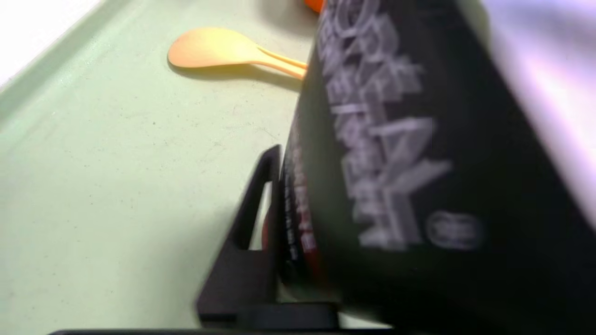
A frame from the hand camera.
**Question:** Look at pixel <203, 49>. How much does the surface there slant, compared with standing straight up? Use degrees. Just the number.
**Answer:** 78

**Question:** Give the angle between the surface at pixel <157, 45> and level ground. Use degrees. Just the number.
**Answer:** 0

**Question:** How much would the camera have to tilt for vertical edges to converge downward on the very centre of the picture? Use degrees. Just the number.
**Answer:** 30

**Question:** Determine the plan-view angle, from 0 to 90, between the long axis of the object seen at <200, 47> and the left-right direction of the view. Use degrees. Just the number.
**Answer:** 1

